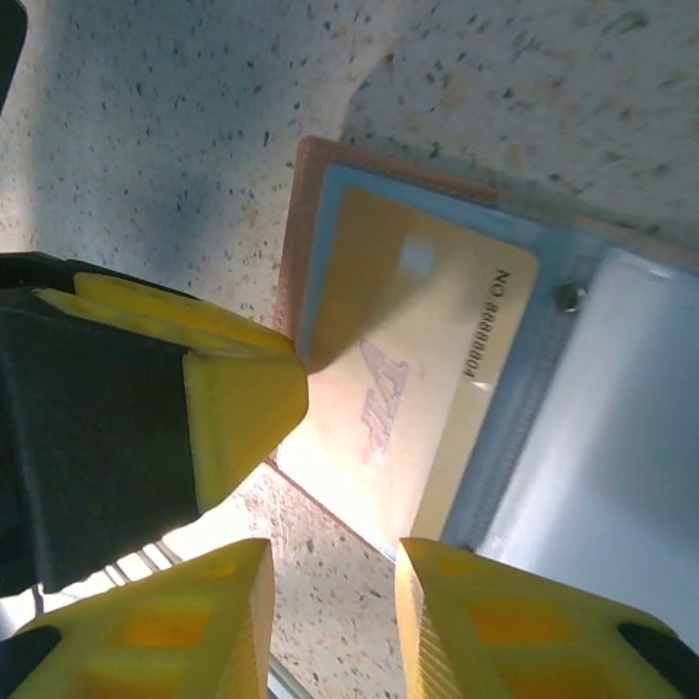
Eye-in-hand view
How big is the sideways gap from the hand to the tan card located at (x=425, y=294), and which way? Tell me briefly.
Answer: 2.1 centimetres right, roughly.
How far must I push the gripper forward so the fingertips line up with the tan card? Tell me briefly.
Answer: Roughly 5.4 centimetres.
